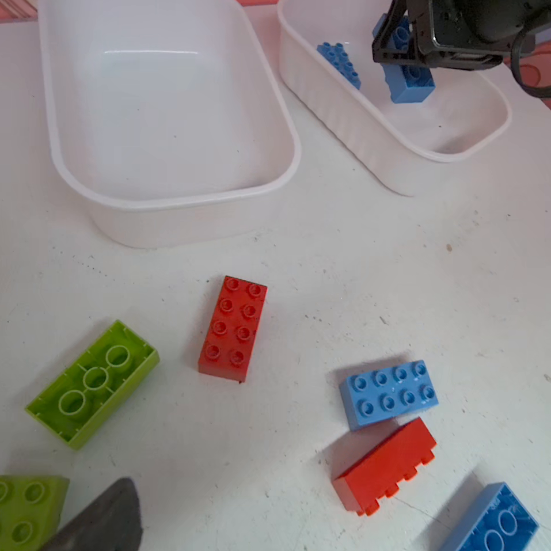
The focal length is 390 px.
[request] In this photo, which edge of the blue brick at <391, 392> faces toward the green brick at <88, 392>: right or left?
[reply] Left
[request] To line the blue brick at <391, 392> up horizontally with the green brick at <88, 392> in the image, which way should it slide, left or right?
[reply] Left
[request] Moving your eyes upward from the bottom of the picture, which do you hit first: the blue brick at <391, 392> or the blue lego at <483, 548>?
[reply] The blue lego
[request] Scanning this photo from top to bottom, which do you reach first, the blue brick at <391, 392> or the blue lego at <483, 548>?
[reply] The blue brick
